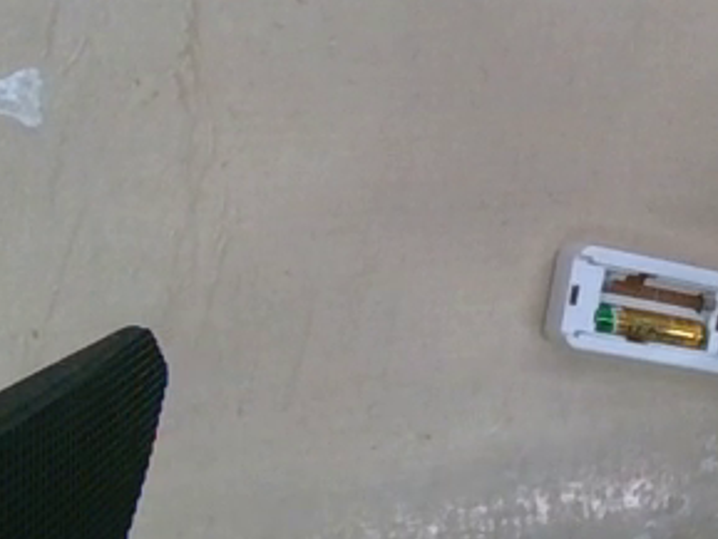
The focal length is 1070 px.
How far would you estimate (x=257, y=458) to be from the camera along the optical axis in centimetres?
35.1

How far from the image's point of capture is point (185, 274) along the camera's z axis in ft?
1.130

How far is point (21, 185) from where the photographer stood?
333 mm

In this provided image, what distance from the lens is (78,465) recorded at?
131 millimetres

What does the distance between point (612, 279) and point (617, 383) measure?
0.042m

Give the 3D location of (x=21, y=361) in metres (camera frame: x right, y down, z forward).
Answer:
(-0.097, 0.026, 0.335)

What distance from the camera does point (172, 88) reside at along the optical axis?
34.1cm

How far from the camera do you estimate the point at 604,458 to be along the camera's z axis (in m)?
0.379

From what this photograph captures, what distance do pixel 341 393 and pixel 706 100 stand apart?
0.171 meters

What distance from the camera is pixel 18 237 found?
1.093 feet

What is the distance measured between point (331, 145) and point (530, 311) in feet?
0.294

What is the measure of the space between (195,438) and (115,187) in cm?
8.1

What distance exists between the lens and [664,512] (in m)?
0.385

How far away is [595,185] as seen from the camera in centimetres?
37.4

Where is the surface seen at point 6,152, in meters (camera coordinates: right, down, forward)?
(-0.102, -0.036, 0.332)

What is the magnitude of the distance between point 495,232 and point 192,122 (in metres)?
0.107

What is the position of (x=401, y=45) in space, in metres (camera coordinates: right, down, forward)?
(0.015, -0.076, 0.357)

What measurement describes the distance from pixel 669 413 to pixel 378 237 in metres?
0.126
